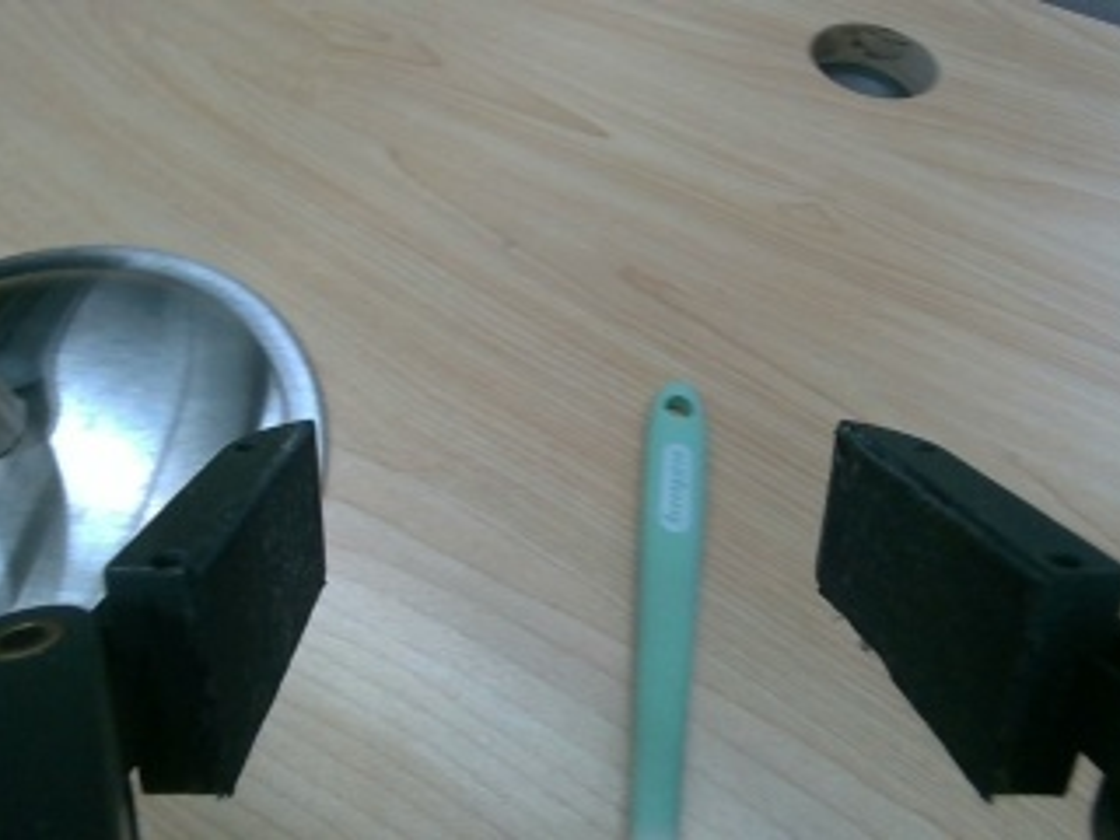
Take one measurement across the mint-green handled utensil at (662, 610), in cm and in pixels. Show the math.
Real size ~ 1.3 cm
Opposite edges: (638, 609), (694, 612)
Size in pixels = sqrt((694 - 638)**2 + (612 - 609)**2) = 56 px
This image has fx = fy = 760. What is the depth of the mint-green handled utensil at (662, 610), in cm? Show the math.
Depth = focal length * real size / size in pixels = 760 * 1.3 / 56 = 17.6 cm
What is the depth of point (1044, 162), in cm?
26.6
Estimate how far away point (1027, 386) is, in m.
0.213
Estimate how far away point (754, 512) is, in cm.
18.9
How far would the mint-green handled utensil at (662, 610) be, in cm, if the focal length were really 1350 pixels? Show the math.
Depth = focal length * real size / size in pixels = 1350 * 1.3 / 56 = 31.3 cm
